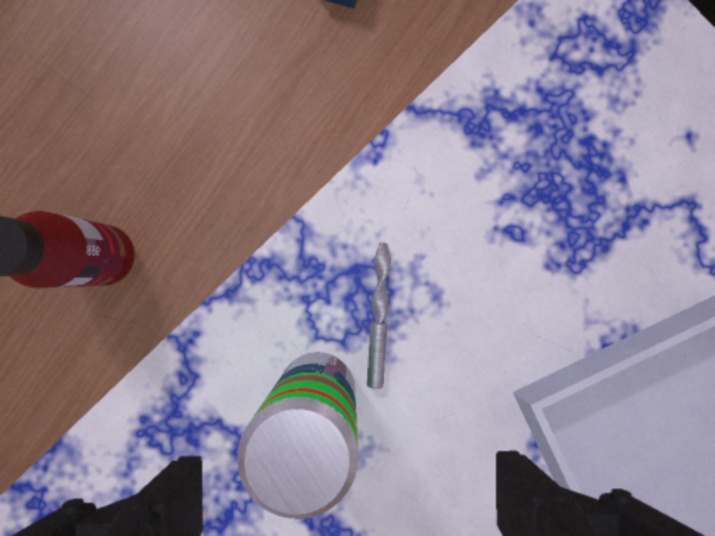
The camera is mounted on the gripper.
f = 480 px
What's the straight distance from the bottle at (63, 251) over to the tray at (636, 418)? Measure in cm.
38.5
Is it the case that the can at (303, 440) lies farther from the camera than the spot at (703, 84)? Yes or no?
No.
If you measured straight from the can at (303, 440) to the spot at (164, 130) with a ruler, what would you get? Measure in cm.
24.8
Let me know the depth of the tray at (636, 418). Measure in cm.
33.9
